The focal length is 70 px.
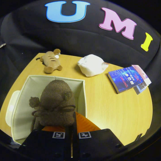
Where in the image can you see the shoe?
(57,102)

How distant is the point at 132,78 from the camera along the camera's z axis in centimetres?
43.6

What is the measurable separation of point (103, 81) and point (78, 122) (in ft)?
1.347

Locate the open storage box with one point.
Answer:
(22, 107)

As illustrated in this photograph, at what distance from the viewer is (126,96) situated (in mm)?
419

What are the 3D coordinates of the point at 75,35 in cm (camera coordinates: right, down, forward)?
(-3.1, -41.9, 48.5)

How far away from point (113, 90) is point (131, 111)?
213mm

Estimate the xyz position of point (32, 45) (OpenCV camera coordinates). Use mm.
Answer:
(-476, -421, 557)

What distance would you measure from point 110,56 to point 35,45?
2.448ft

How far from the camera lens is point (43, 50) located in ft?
2.049

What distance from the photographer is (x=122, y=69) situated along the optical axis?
19.48 inches

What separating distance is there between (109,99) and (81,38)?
0.551 metres

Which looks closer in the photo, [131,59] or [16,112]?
[16,112]

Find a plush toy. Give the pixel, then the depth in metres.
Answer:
[51,60], 0.435 metres

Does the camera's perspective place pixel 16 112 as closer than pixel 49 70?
Yes

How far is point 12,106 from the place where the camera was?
23.1cm

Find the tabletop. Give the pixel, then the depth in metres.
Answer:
[117, 111], 0.345 metres

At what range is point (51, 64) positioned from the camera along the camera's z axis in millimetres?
425

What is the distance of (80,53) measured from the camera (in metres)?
0.643

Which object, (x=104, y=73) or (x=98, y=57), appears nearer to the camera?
(x=98, y=57)

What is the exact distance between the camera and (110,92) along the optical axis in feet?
1.386
